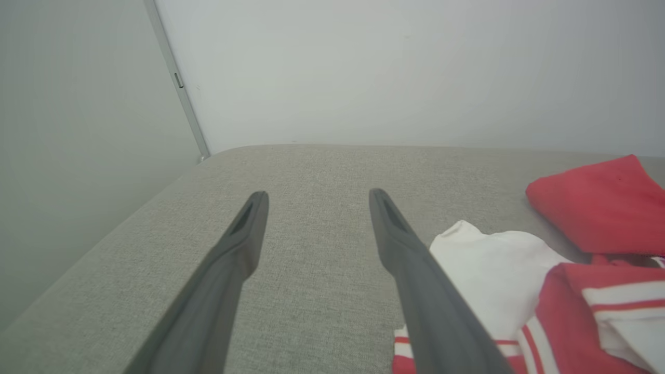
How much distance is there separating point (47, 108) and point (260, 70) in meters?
0.390

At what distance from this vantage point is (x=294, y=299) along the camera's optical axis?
8.05 inches

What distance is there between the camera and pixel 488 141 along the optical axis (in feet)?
1.864

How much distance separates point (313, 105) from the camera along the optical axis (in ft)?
2.028

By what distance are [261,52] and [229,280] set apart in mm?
614

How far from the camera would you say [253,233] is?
84mm

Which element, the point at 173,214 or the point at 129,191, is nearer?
the point at 173,214

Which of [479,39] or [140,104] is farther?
[140,104]

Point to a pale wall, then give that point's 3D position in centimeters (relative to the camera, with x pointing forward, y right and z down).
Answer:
(416, 68), at (52.7, 17.7, -23.0)

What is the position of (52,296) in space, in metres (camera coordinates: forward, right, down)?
(0.235, -0.277, 0.118)

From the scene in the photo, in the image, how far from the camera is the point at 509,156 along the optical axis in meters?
0.378

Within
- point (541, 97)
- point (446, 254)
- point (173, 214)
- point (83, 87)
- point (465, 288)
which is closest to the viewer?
point (465, 288)

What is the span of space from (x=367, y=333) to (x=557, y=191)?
0.732 feet

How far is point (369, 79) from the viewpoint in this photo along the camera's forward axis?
0.559m

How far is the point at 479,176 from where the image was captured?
0.329 meters

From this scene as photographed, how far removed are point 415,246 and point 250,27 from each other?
631 mm

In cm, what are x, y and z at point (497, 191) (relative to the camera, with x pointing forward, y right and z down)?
(29.7, 19.6, 1.5)

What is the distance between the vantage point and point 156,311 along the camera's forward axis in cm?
20.8
